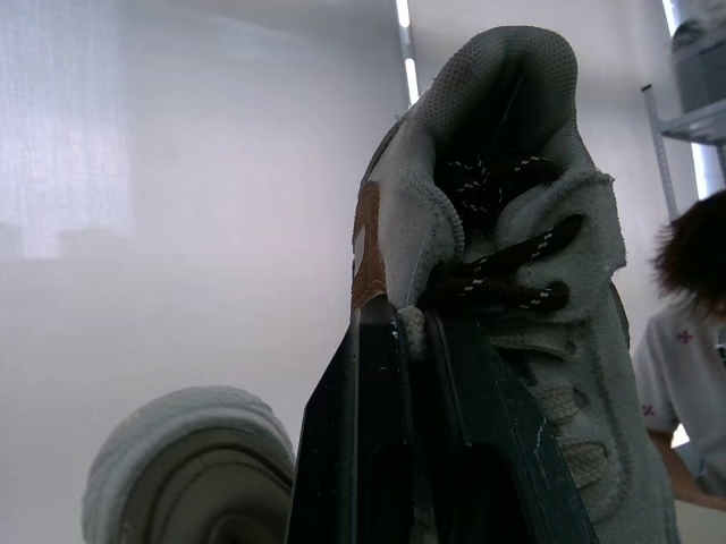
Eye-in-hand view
pixel <14, 159> distance from lens: 57 cm
sensor-to-pixel <374, 288> distance: 10 cm
sensor-to-pixel <664, 489> distance: 9 cm
pixel <394, 31> distance to camera: 89 cm
depth at pixel <545, 355>: 9 cm
